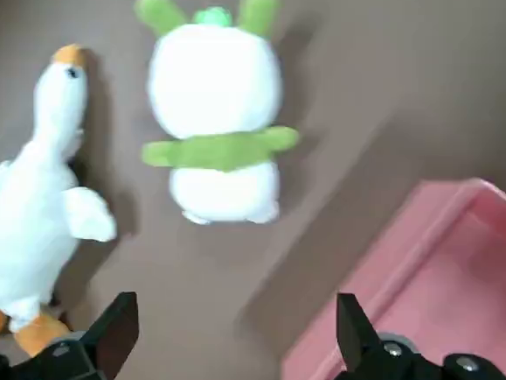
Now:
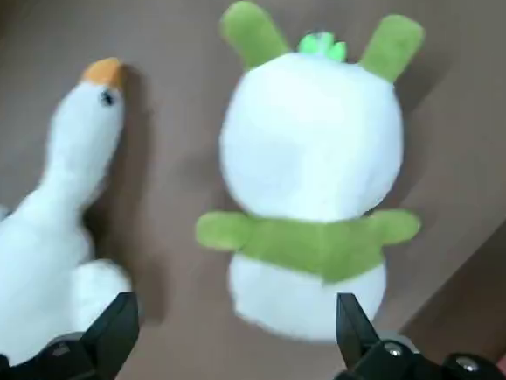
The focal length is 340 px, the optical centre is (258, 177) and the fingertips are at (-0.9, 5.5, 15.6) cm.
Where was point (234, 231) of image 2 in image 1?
[168, 153]
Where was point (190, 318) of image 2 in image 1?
[155, 227]
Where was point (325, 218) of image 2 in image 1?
[220, 131]
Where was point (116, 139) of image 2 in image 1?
[84, 102]
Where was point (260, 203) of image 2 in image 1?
[182, 130]
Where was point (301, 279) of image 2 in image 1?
[209, 172]
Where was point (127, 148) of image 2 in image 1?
[94, 109]
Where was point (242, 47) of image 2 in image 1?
[153, 24]
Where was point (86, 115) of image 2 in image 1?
[57, 84]
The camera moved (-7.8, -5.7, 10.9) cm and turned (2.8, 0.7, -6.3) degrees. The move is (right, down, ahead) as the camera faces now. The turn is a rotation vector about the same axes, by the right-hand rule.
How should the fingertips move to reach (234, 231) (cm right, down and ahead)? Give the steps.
Same point in image 1: (168, 153)
Lens distortion: small
Without the rotation = (168, 153) rotated by (-2.8, -0.7, 6.3) degrees = (166, 160)
Parallax in y = 160 - 231 = -71 px
Pixels from centre = 160 - 177 = -17 px
Depth = (focal length * move down - pixels from centre * move ahead) / parallax = (340 * (-5.7) - (-17) * 10.9) / (-71) = (-1938 - (-185.3)) / (-71) = -1752.7 / (-71) = 24.7 cm
Right of the camera = (x - centre x) * depth / focal length = (234 - 258) * 24.7 / 340 = -1.7 cm
Down from the camera = (y - centre y) * depth / focal length = (231 - 177) * 24.7 / 340 = 3.9 cm
From the fingertips = (right, down, depth) - fingertips = (-1.7, 3.9, 24.7) - (-0.9, 5.5, 15.6) = (-0.8, -1.6, 9.1) cm
Would the fingertips close on that exact spot? no
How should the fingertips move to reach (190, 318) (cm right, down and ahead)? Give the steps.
Same point in image 1: (155, 227)
Lens distortion: small
Without the rotation = (155, 227) rotated by (-2.8, -0.7, 6.3) degrees = (144, 232)
Parallax in y = 232 - 318 = -86 px
Pixels from centre = 232 - 177 = 55 px
Depth = (focal length * move down - pixels from centre * move ahead) / parallax = (340 * (-5.7) - 55 * 10.9) / (-86) = (-1938 - 599.5) / (-86) = -2537.5 / (-86) = 29.5 cm
Right of the camera = (x - centre x) * depth / focal length = (190 - 258) * 29.5 / 340 = -5.9 cm
Down from the camera = (y - centre y) * depth / focal length = (318 - 177) * 29.5 / 340 = 12.2 cm
From the fingertips = (right, down, depth) - fingertips = (-5.9, 12.2, 29.5) - (-0.9, 5.5, 15.6) = (-5.0, 6.7, 13.9) cm
Would the fingertips close on that exact spot? no
